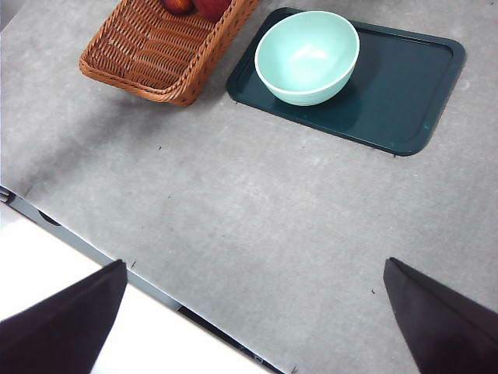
The estimated width of the teal bowl is 12.4cm.
